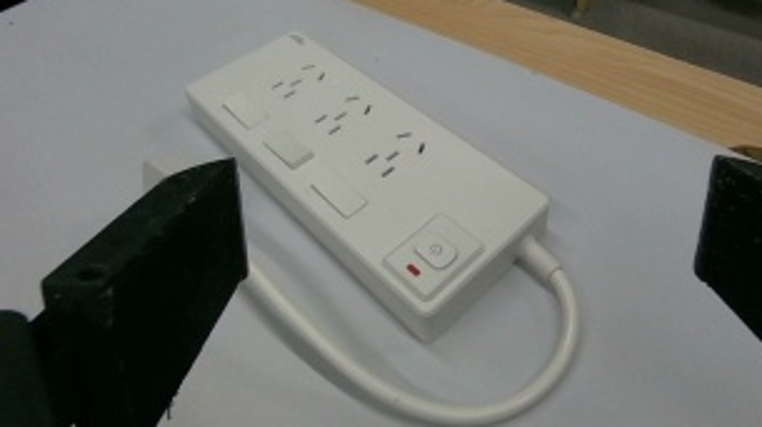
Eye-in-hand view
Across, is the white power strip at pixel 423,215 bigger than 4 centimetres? Yes.
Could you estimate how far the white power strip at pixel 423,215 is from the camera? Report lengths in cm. 25.6
